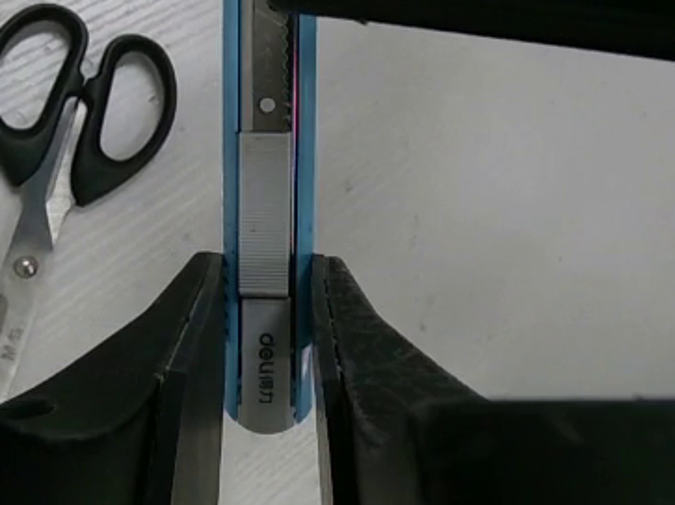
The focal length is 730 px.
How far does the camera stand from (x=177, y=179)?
25.5 cm

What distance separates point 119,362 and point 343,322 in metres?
0.032

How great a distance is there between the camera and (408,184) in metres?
0.299

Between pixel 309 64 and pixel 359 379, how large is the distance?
0.074 metres

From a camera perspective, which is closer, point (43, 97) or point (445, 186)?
point (43, 97)

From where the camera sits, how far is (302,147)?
139 millimetres

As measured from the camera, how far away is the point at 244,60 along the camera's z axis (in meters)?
0.134

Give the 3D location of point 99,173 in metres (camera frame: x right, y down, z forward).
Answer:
(-0.079, -0.026, 0.237)

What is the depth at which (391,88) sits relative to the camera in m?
0.298

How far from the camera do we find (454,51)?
1.030 ft

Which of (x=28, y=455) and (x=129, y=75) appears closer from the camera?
(x=28, y=455)

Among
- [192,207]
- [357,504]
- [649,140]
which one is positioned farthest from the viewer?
[649,140]

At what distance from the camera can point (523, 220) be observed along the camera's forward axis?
32.4 centimetres

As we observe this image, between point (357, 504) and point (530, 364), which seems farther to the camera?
point (530, 364)

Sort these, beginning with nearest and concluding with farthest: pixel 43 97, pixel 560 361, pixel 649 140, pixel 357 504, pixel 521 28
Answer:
pixel 357 504 < pixel 521 28 < pixel 43 97 < pixel 560 361 < pixel 649 140

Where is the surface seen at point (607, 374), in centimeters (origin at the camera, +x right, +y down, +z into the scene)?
(12.1, 5.4, 33.9)

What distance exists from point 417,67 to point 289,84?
181 mm

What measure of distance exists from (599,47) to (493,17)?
13mm

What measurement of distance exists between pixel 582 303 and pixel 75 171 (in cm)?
22.7

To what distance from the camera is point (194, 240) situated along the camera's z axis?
257mm

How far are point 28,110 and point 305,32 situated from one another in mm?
137

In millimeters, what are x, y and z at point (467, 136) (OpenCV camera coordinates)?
(56, -50, 314)

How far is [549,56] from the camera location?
1.110 feet
